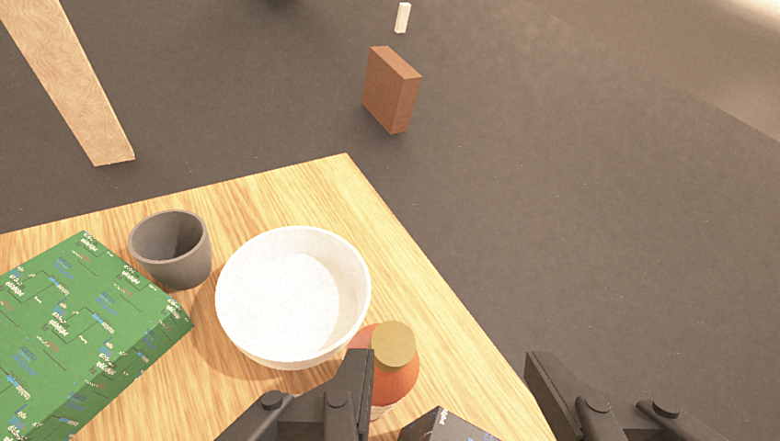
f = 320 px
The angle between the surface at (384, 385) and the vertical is 31°.
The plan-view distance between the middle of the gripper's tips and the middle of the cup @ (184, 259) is 23.8 centimeters.
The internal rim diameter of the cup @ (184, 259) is 5.5 centimeters.
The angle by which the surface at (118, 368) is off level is 90°.
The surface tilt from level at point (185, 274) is 84°.
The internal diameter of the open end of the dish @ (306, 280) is 13.4 centimeters.
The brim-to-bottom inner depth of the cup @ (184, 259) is 6.0 centimeters.
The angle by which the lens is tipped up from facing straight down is 41°.
